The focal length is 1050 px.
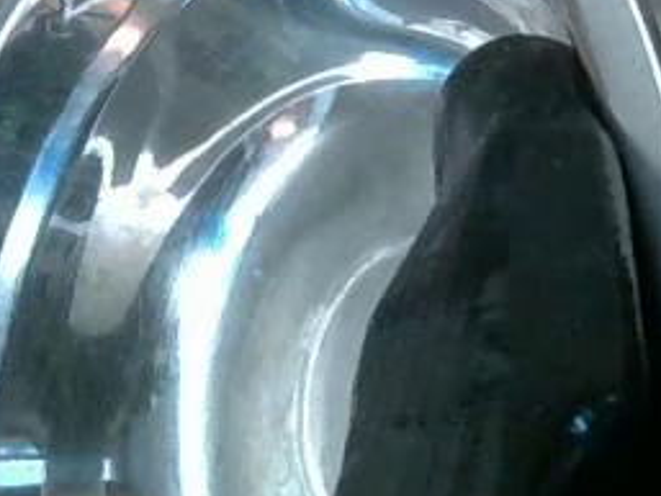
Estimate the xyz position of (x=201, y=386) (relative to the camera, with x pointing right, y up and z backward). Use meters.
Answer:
(-0.021, -0.022, -0.178)

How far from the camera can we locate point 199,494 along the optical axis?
174mm

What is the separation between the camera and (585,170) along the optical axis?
6.6 centimetres

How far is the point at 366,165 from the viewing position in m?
0.163

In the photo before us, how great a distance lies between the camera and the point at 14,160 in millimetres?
180

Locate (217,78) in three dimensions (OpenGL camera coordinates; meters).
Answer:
(-0.019, 0.028, -0.171)

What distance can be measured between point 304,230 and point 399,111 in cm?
2.6

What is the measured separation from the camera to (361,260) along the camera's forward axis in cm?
16.4

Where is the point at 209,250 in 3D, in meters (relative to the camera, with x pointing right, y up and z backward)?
(-0.020, 0.000, -0.179)

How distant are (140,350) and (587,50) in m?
0.123

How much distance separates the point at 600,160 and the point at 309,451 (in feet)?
0.350

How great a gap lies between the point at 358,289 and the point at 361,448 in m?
0.101

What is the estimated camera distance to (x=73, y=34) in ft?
0.559

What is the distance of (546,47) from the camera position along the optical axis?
0.082 meters

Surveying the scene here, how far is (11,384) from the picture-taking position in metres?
0.184

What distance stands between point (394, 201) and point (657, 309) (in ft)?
0.309

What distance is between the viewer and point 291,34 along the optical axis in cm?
16.2

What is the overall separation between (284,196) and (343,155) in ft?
0.044
